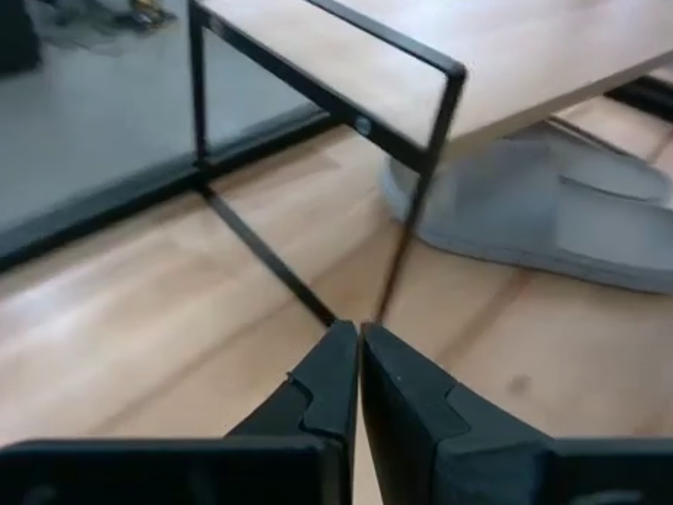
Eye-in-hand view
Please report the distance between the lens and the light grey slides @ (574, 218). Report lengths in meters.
0.383m
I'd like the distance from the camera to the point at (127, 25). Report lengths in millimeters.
2798mm
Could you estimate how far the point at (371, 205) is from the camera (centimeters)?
40.3cm
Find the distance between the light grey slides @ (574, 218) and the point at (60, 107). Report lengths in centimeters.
230.9cm
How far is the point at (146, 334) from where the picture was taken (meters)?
0.284m
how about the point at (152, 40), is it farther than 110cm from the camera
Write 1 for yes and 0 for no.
1
